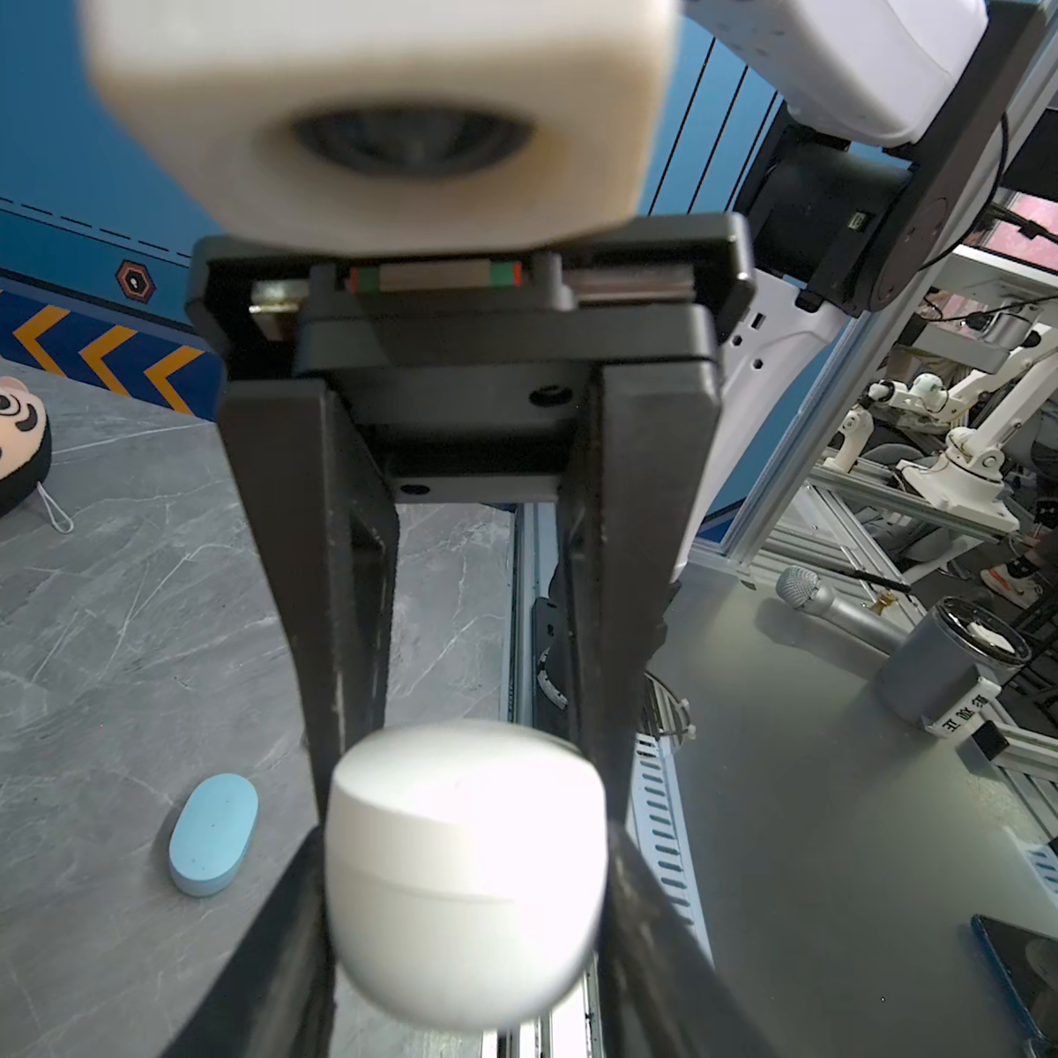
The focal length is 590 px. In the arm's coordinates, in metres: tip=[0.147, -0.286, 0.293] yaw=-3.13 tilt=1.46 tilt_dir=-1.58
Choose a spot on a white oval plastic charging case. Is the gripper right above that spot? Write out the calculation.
White oval plastic charging case: at (466, 870)
Spot straight below the gripper: (460, 860)
Error right in the image: about -0.005 m
Error up in the image: about -0.014 m
Image right, in the arm's axes = (cos(yaw), sin(yaw)) = (cos(-3.13), sin(-3.13)) = (-1.000, -0.012)
Image up, in the arm's axes = (-sin(yaw), cos(yaw)) = (0.012, -1.000)
Move = error right * image right + error up * image up = -0.005 * (-1.000, -0.012) + (-0.014) * (0.012, -1.000) = (0.005, 0.014) m
New position = tip + move = (0.147, -0.286) + (0.005, 0.014) = (0.152, -0.272) m
Length of the move = sqrt(0.005^2 + 0.014^2) = 0.015 m
Lined up (within 0.02 m)? 0.015 < 0.02, so yes
